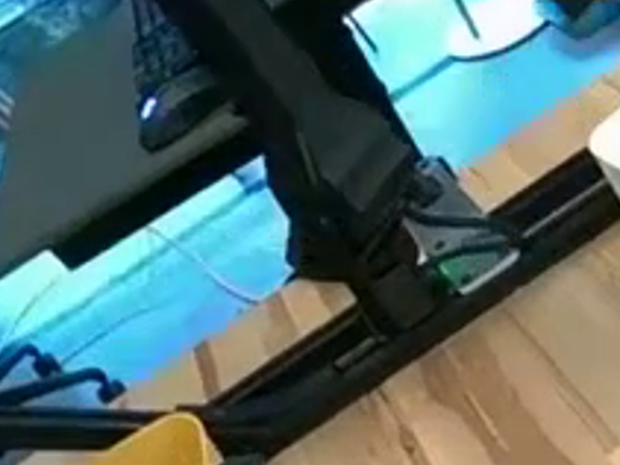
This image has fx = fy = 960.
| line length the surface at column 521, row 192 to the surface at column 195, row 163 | 16.2 inches |
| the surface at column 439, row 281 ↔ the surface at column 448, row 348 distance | 1.9 inches |
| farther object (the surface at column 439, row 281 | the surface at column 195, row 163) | The surface at column 195, row 163 |
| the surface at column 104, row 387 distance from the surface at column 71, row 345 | 12.9 inches |
